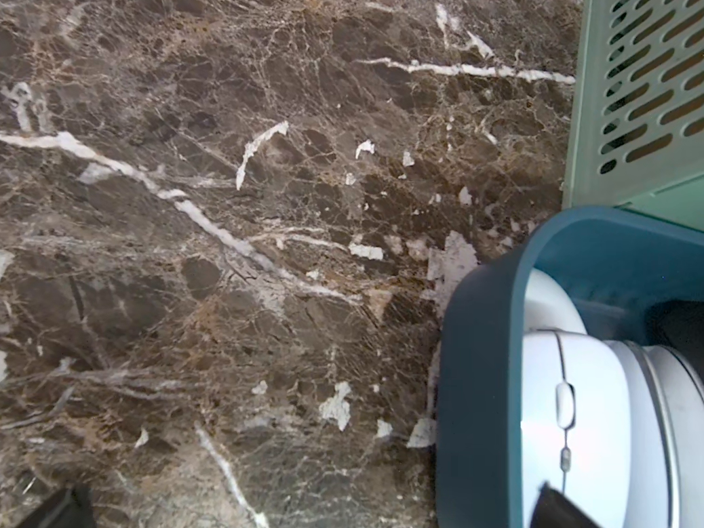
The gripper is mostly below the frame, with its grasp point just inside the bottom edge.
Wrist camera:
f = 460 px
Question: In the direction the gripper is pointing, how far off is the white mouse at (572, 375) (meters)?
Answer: Approximately 0.072 meters

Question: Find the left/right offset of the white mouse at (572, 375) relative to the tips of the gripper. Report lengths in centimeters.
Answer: 10.1 centimeters to the right

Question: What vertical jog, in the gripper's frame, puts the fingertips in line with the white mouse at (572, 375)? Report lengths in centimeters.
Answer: 2.8 centimeters down

